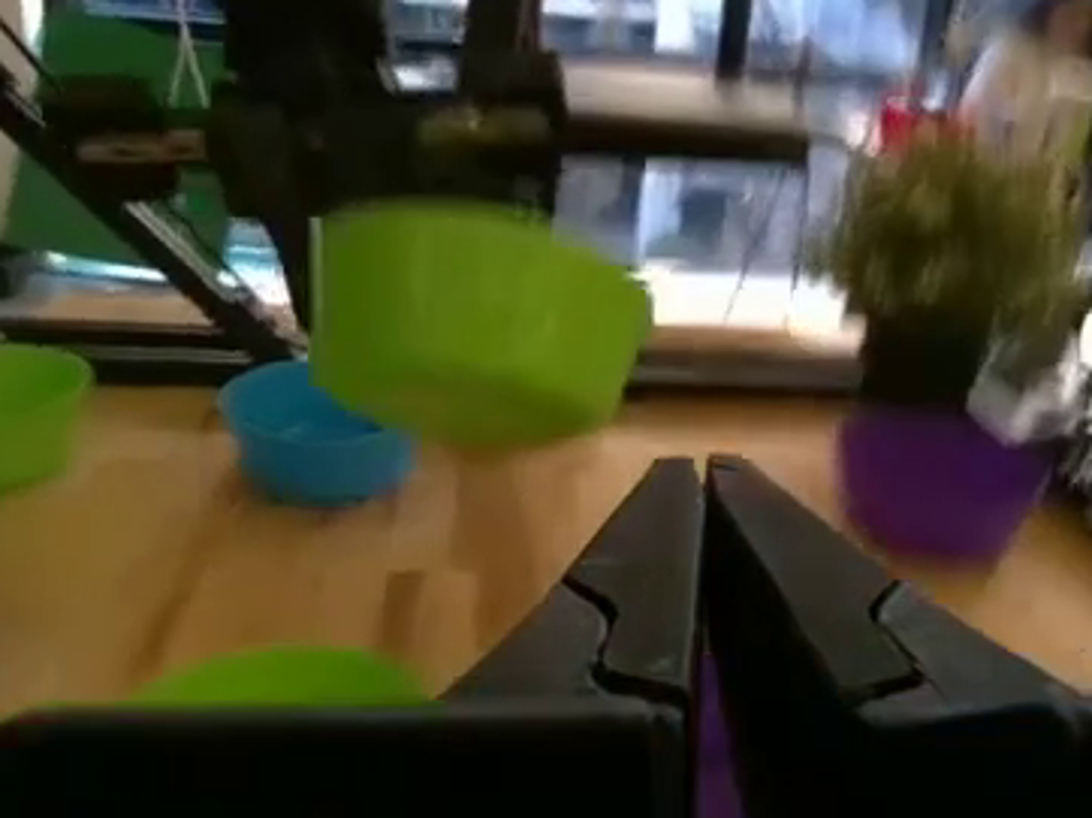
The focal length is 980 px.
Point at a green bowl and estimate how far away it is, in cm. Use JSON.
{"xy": [285, 674], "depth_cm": 35.7}
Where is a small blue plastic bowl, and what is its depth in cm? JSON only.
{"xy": [327, 460], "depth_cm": 53.4}
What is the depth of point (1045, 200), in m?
0.61
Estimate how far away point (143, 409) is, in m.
0.64
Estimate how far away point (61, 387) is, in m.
0.58
